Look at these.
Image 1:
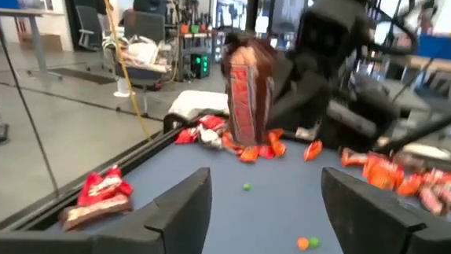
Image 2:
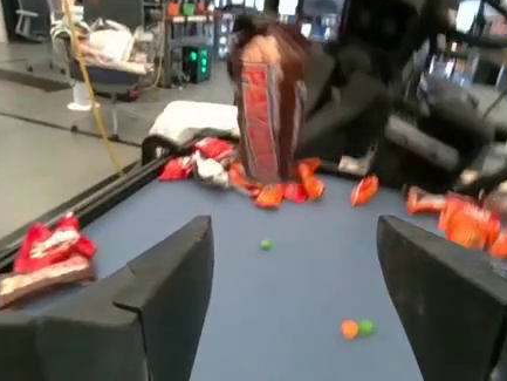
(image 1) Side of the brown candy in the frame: left.
